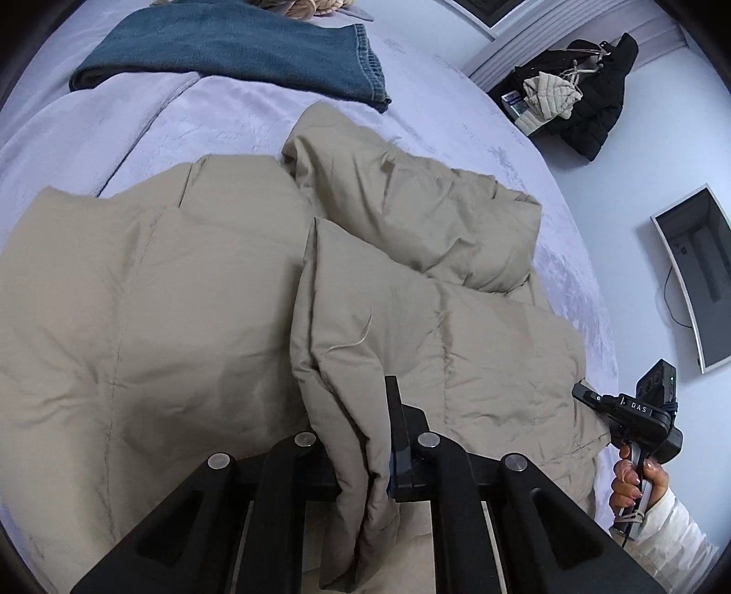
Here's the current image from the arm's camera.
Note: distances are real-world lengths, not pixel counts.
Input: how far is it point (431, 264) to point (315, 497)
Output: 15.6 cm.
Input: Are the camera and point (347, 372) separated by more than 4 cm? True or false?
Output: True.
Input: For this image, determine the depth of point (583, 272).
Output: 50.0 cm.
